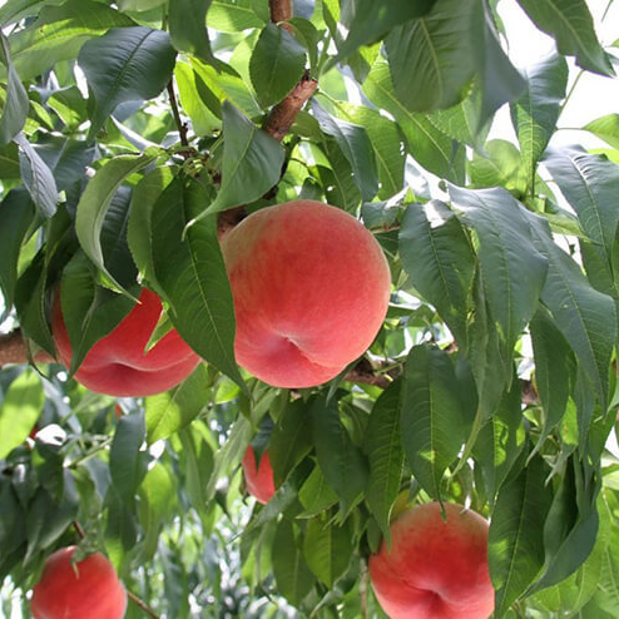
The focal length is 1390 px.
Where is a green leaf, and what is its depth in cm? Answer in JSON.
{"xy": [194, 275], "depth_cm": 60.0}
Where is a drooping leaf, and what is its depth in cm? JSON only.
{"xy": [125, 68], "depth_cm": 60.2}
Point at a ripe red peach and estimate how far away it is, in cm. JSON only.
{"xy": [303, 291], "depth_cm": 62.3}
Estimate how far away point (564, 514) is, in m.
0.71
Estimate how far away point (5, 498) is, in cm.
102.5
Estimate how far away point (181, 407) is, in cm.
83.1
